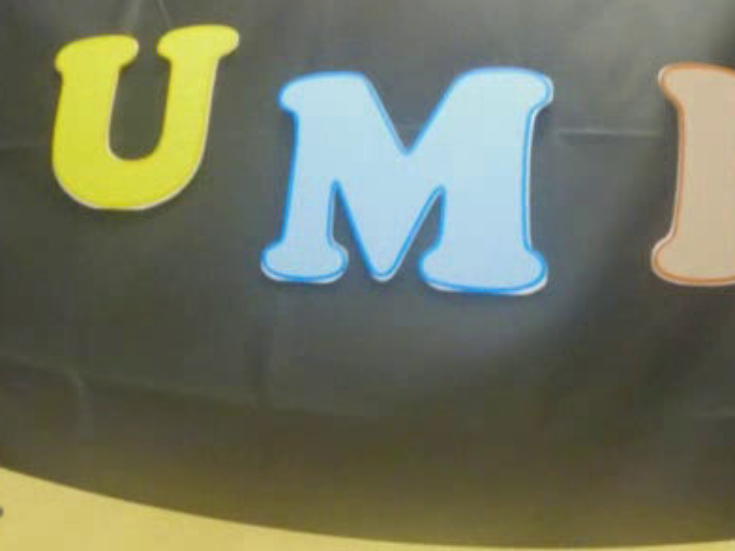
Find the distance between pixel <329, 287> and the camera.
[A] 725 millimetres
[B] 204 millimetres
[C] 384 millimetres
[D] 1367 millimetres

A

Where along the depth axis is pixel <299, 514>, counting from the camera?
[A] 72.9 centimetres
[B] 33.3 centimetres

A

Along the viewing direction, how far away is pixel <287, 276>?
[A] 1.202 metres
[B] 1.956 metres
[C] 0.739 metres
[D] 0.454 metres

C

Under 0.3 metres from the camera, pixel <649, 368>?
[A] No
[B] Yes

A

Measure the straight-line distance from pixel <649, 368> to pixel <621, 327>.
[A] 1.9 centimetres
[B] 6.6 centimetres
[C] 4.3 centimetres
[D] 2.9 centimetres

B

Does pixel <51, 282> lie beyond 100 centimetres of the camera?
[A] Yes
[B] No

B

